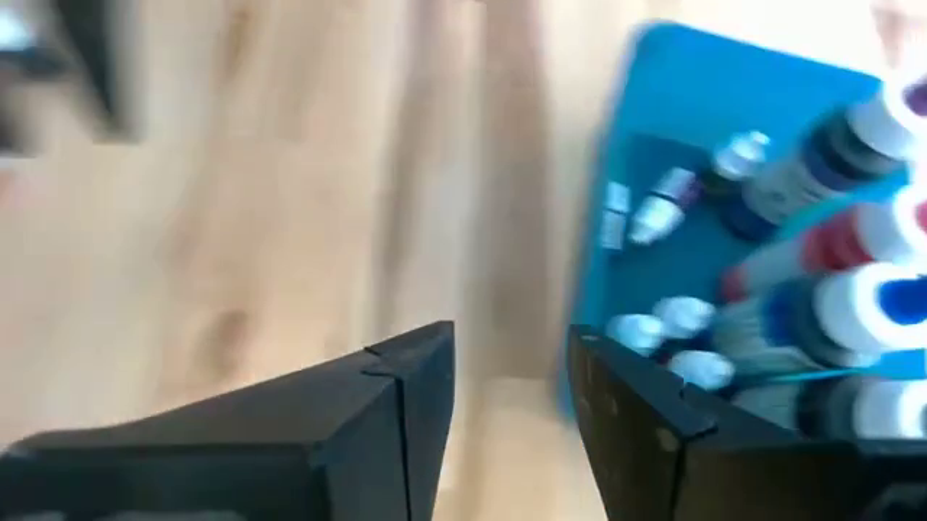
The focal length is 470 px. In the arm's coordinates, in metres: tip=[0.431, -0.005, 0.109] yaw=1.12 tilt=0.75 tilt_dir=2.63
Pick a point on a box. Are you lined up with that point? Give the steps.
Box: pixel (681, 217)
Where the gripper would land if lowered vertically: (481, 396)
Gap right in the picture ~ 0.106 m
Gap up in the picture ~ 0.091 m
Picture right, in the arm's axes = (cos(yaw), sin(yaw)) = (cos(1.12), sin(1.12)) = (0.436, 0.900)
Picture up, in the arm's axes = (-sin(yaw), cos(yaw)) = (-0.900, 0.436)
Move = gap right * picture right + gap up * picture up = 0.106 * (0.436, 0.900) + 0.091 * (-0.900, 0.436) = (-0.036, 0.135) m
Target = tip + move = (0.431, -0.005) + (-0.036, 0.135) = (0.395, 0.130) m
Length of the move = sqrt((-0.036)**2 + 0.135**2) = 0.140 m
Lined up (within 0.02 m)? 0.140 >= 0.02, so no
